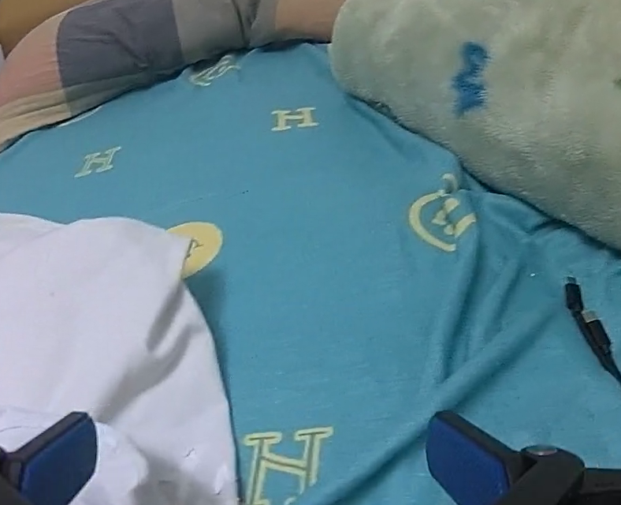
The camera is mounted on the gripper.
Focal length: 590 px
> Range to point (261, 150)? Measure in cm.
It's roughly 49.0cm from the lens.
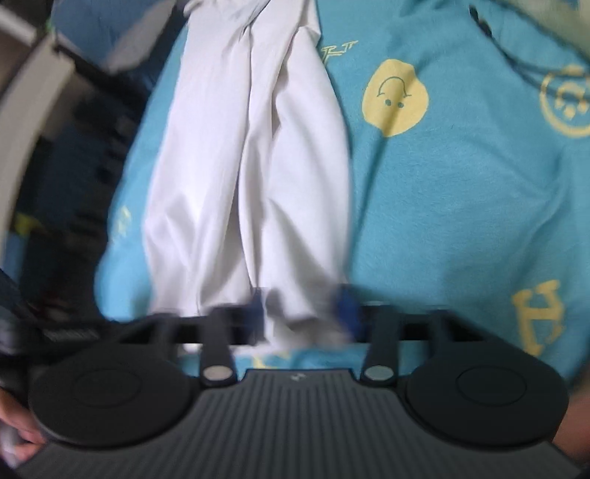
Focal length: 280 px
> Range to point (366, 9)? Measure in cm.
It's roughly 22.9cm from the lens.
